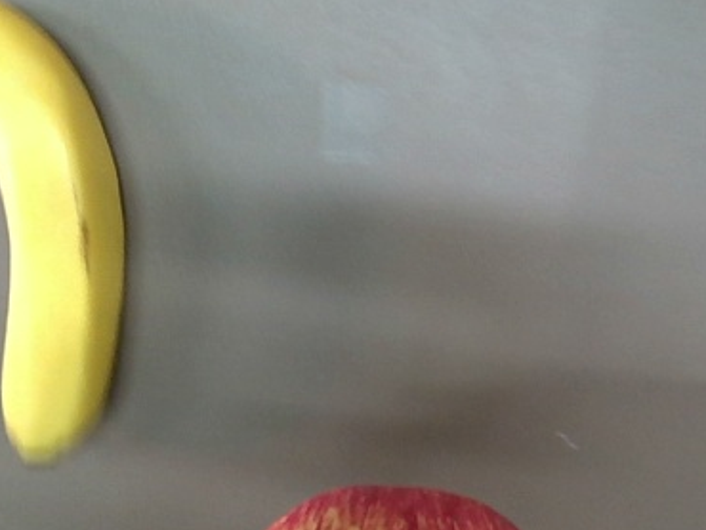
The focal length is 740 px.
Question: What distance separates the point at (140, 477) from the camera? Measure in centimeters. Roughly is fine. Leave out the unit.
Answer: 33

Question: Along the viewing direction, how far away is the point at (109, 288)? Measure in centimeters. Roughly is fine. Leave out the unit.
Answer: 29

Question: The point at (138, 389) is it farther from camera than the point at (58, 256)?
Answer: Yes.

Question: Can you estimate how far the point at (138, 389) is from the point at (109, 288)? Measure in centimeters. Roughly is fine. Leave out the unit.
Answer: 5

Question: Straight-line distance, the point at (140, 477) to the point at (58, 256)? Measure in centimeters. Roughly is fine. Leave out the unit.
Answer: 11

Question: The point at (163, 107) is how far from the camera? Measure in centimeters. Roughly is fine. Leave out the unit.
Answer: 30

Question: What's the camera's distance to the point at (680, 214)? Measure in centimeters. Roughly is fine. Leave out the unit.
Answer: 28

